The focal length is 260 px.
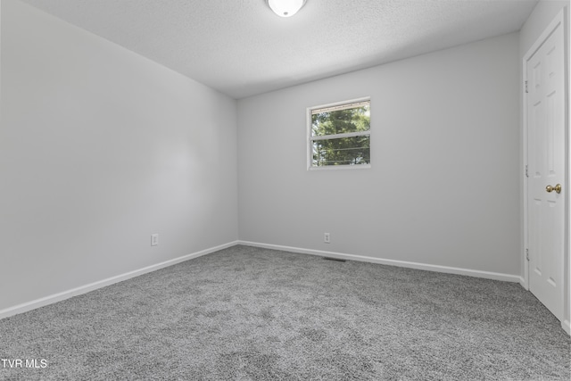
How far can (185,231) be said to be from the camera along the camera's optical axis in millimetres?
3555

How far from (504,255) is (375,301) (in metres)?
1.55

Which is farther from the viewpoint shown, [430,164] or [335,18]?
[430,164]

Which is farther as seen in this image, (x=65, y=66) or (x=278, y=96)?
(x=278, y=96)

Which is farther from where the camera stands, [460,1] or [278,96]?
[278,96]

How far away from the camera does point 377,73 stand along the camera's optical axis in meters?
3.27

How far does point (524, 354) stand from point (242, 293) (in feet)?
6.56

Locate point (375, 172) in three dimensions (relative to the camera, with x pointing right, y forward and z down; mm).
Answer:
(1150, 3324, -229)

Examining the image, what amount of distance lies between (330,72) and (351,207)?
1.83 m

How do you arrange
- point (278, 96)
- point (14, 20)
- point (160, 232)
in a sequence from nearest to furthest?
point (14, 20), point (160, 232), point (278, 96)

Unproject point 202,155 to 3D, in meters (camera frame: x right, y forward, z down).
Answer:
(-1.22, 3.84, -0.52)

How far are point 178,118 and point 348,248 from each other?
2.87 m

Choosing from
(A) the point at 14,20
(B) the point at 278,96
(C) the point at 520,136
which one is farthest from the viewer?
(B) the point at 278,96

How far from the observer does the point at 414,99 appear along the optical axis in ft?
10.1

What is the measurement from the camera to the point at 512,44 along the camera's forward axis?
259 cm

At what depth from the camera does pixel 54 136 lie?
2.29m

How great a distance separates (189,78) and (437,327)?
12.8 ft

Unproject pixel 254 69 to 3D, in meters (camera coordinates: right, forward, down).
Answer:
(-0.40, 3.34, -1.56)

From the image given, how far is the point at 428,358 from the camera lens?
1.45 m

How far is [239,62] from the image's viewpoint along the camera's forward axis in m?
3.16

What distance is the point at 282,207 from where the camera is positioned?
4051 mm

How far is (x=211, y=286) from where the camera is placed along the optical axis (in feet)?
8.47

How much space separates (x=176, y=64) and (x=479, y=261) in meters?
4.15
